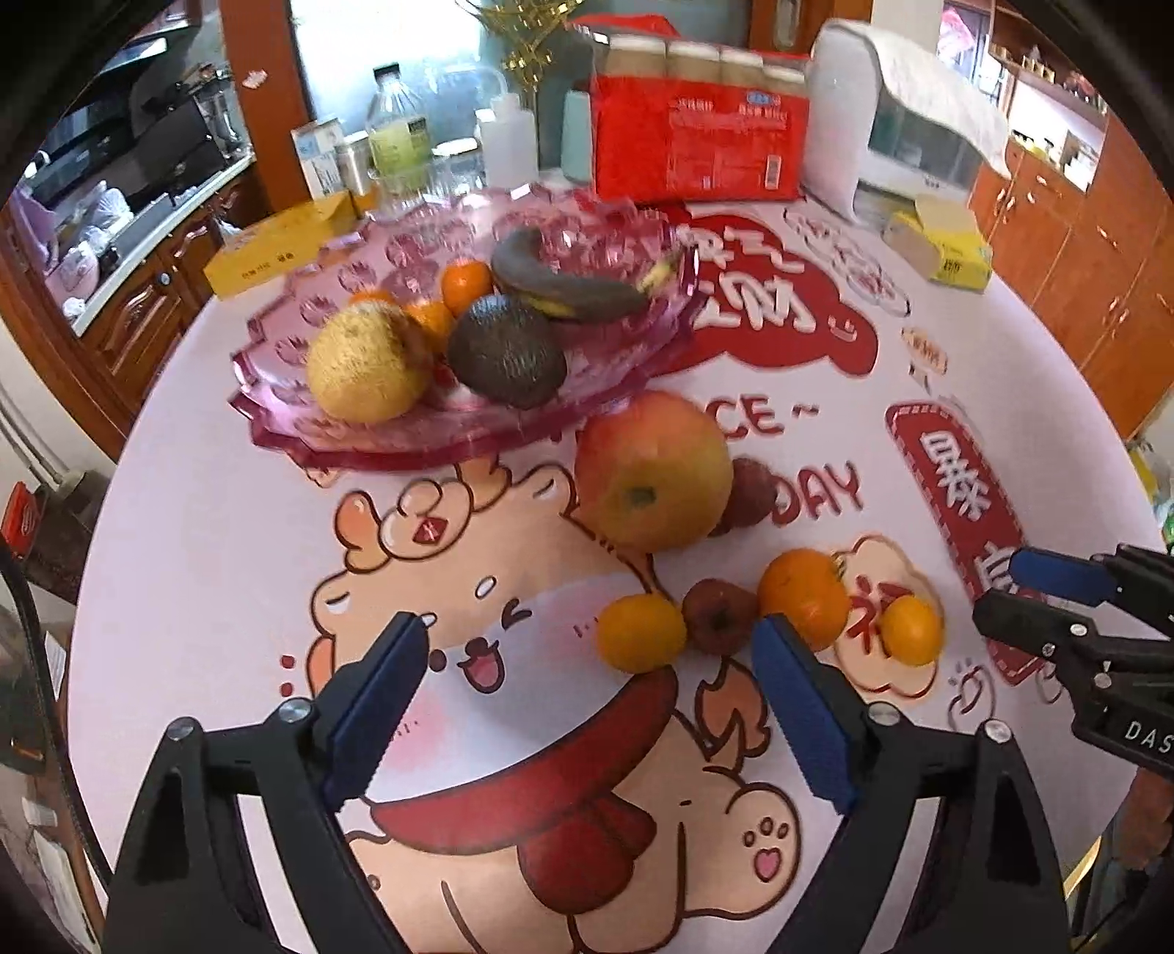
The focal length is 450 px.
closest between the yellow box at 283,243 and the apple at 654,472 - the apple
width across the apple at 654,472 - 64 mm
the avocado at 507,356 z distance from camera - 208 mm
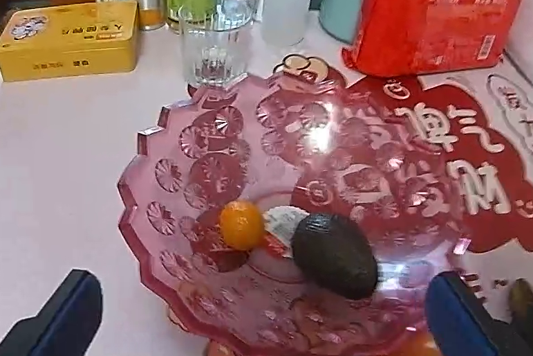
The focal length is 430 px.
closest between the small orange at 240,219 and the yellow box at 86,38 - the small orange
width across the avocado at 332,251 - 71 mm
the avocado at 332,251 z distance from camera - 309 mm
